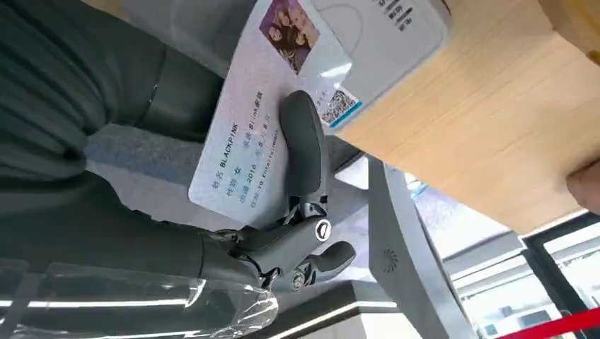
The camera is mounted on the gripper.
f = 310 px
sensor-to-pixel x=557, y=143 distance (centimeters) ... 27.7
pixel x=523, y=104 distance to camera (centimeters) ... 22.7
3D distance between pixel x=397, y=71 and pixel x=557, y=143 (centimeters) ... 23.0
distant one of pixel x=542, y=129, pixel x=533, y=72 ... pixel x=542, y=129
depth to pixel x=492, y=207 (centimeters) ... 35.9
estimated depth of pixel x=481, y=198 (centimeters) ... 33.6
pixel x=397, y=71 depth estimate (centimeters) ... 14.8
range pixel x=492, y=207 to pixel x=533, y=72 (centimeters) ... 20.3
